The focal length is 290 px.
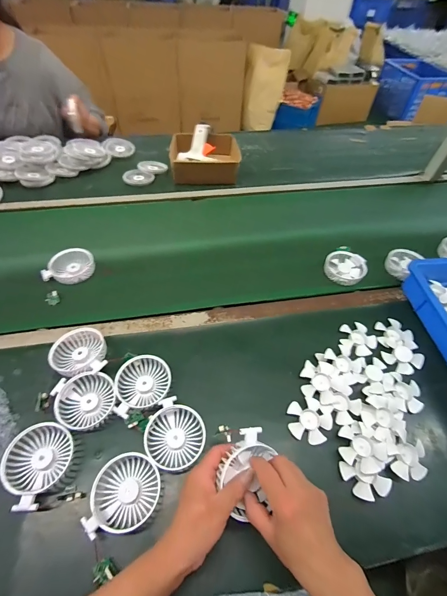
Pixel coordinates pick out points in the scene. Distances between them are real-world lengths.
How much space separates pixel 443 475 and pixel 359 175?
2.844 feet

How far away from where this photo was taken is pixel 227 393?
1.752ft

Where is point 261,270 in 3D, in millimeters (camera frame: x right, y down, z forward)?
(103, -74, 779)

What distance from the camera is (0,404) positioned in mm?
473

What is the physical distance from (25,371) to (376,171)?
44.95 inches

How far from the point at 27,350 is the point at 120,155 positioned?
29.20 inches

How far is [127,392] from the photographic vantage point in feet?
1.63

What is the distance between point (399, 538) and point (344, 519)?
7.6cm

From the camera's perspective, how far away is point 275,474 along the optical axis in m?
0.35

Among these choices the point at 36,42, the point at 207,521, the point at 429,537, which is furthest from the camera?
the point at 36,42

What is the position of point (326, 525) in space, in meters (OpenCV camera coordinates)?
(0.115, 0.254, 0.324)

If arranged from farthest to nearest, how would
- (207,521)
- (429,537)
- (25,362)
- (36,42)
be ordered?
(36,42)
(25,362)
(429,537)
(207,521)

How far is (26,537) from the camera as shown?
0.38m

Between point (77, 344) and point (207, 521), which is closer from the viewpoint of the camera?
point (207, 521)

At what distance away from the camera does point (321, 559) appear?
0.997 feet

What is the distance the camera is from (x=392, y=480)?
43.9 centimetres

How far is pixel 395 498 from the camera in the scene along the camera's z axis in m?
0.43

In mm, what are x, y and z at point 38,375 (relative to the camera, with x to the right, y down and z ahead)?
(-330, 138, 518)

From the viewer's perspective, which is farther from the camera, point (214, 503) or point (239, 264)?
point (239, 264)

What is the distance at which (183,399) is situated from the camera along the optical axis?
518mm

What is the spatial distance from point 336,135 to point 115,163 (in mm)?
838

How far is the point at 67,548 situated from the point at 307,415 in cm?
38.8

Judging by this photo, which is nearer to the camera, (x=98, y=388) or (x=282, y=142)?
(x=98, y=388)
